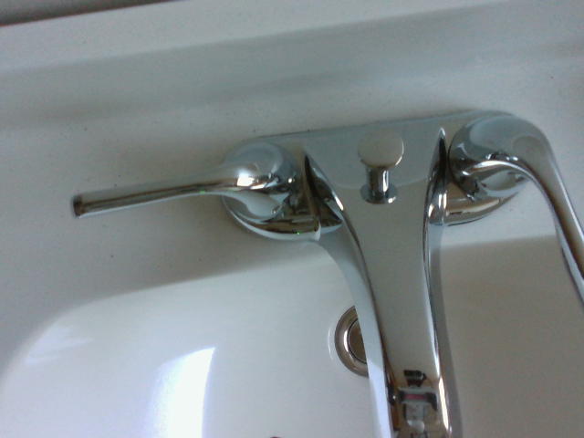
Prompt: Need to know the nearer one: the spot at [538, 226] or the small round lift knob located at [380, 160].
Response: The small round lift knob located at [380, 160] sits closer.

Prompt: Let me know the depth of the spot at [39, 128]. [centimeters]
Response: That's 27.3 centimeters.

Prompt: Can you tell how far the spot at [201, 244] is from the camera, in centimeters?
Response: About 27.0 centimeters.

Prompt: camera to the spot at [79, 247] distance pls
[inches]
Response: About 10.7 inches.

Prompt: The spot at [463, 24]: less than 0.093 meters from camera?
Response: no

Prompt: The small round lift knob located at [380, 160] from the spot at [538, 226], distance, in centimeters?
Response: I get 10.0 centimeters.

